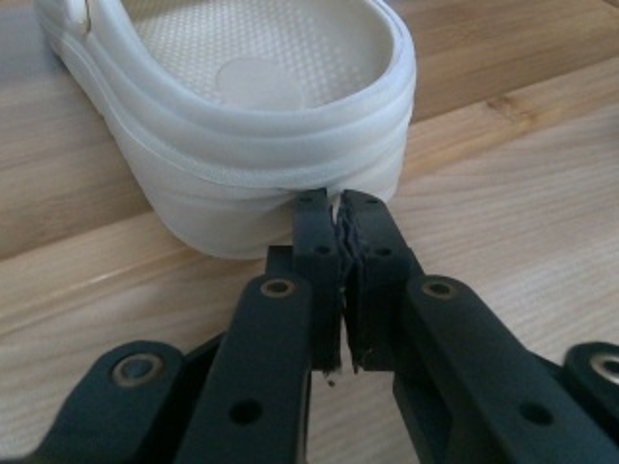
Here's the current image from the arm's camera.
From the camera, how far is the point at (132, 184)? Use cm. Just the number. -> 15.5
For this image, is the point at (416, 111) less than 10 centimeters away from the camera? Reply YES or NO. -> NO
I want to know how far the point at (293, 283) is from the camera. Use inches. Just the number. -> 3.1
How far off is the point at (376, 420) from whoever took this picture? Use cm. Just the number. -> 11.5
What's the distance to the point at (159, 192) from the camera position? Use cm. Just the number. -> 10.3
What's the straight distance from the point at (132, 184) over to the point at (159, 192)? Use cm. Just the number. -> 6.0
